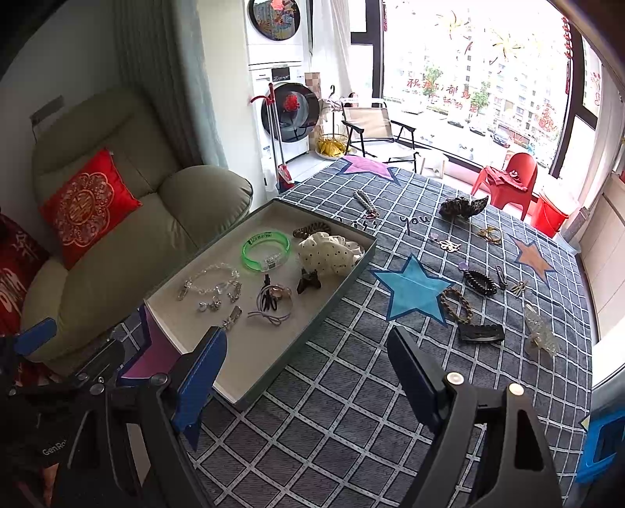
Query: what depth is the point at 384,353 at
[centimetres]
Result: 25.9
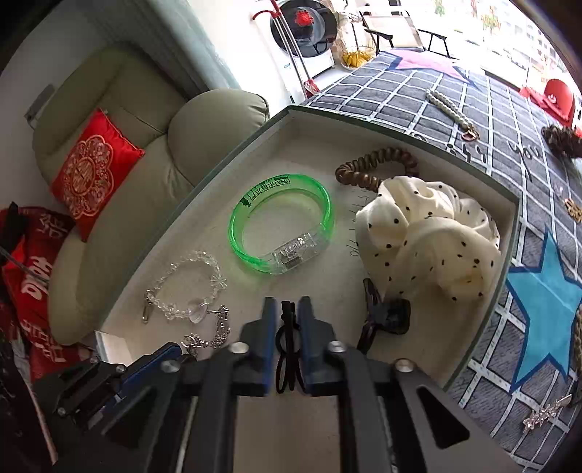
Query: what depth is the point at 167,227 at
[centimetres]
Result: 16.8
